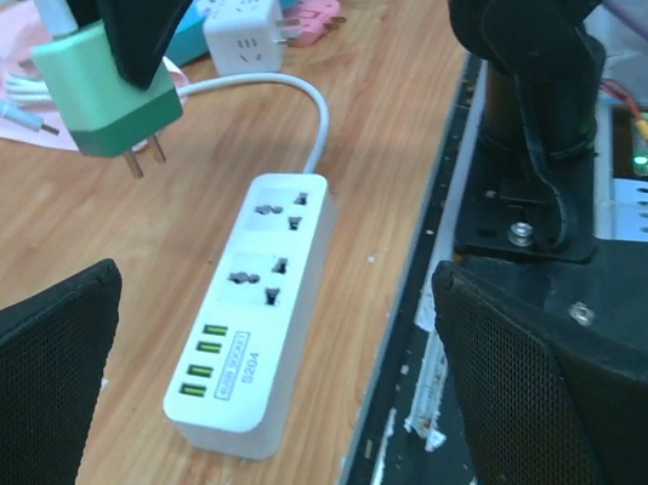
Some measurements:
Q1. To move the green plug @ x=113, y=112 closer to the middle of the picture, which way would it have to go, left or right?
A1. Right.

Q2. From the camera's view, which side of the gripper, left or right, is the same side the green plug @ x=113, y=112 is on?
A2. Left.

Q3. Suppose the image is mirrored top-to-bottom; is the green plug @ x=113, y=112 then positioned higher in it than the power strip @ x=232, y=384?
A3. No.

